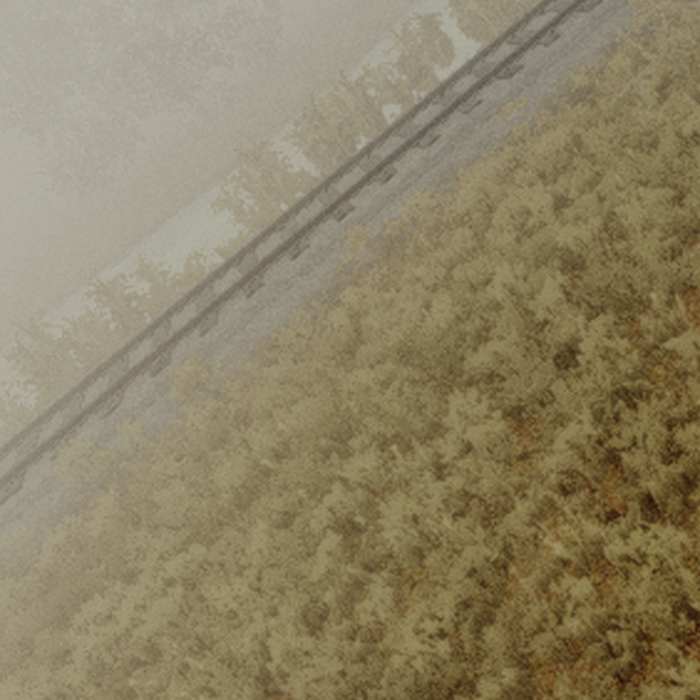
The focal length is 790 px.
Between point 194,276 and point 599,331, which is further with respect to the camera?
point 194,276

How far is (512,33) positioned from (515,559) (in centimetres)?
1160

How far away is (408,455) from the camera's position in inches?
355

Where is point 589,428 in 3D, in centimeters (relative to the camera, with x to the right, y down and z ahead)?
(195, 61, 644)

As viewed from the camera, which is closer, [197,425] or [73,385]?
[197,425]

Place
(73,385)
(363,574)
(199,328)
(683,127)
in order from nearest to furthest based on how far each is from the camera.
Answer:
(363,574) < (683,127) < (199,328) < (73,385)

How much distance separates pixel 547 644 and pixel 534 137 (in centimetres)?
742

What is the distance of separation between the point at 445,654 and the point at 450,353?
365 centimetres

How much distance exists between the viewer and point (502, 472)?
25.1 feet

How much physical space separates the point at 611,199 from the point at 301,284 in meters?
5.75

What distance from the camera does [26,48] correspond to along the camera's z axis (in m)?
32.9

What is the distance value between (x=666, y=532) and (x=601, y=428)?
1585 mm

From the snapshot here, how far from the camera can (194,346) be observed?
14.1 meters

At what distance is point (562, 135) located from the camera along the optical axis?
1075 centimetres

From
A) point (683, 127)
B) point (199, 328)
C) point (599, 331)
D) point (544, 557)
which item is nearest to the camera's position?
point (544, 557)

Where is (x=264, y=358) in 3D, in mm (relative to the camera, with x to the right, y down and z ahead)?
(-1208, 24, 12652)

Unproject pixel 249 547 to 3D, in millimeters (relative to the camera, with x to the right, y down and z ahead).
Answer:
(-953, 1937, 9173)

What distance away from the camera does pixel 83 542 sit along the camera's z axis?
12.3 metres

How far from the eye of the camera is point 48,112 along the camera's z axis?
32776 mm

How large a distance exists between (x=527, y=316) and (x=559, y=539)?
2493mm

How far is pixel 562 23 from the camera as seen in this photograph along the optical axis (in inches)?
533

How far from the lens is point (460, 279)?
10.5 m

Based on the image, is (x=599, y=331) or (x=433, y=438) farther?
(x=433, y=438)
